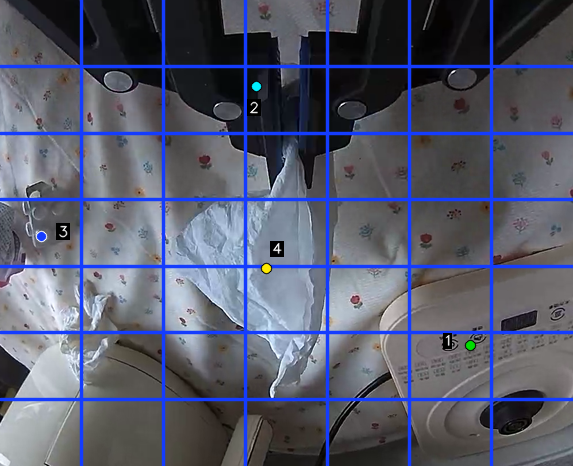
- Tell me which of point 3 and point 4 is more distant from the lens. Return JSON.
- {"answer": "point 3"}
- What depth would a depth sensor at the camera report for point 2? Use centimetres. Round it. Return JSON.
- {"answer_cm": 7}
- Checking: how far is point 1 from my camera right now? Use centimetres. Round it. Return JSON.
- {"answer_cm": 19}
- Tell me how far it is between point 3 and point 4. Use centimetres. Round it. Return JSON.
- {"answer_cm": 18}
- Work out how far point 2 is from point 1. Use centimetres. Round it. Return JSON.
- {"answer_cm": 19}
